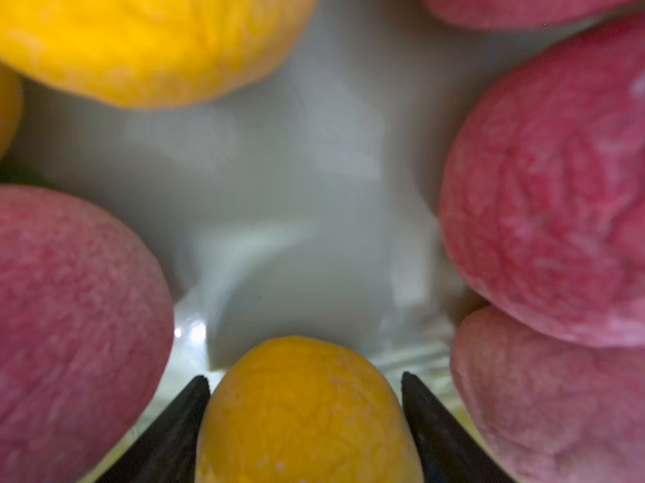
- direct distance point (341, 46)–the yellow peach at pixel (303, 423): 84 mm
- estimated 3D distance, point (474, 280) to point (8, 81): 104 mm
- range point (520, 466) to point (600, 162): 68 mm
